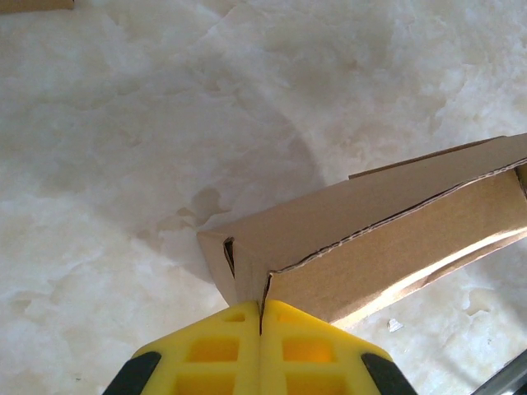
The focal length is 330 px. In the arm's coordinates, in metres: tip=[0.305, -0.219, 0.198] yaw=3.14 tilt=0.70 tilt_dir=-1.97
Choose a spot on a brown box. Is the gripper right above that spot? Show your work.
Brown box: at (363, 255)
Spot straight below the gripper: (189, 280)
Gap right in the picture ≈ 0.051 m
Gap up in the picture ≈ 0.019 m
Picture right, in the arm's axes = (cos(yaw), sin(yaw)) = (cos(3.14), sin(3.14)) = (-1.000, 0.002)
Picture up, in the arm's axes = (-sin(yaw), cos(yaw)) = (-0.002, -1.000)
Move = gap right × picture right + gap up × picture up = 0.051 × (-1.000, 0.002) + 0.019 × (-0.002, -1.000) = (-0.051, -0.019) m
Goal = tip + move = (0.305, -0.219) + (-0.051, -0.019) = (0.254, -0.238) m
Distance to move = √((-0.051)² + (-0.019)²) = 0.054 m
Lined up (within 0.02 m)? 0.054 ≥ 0.02, so no
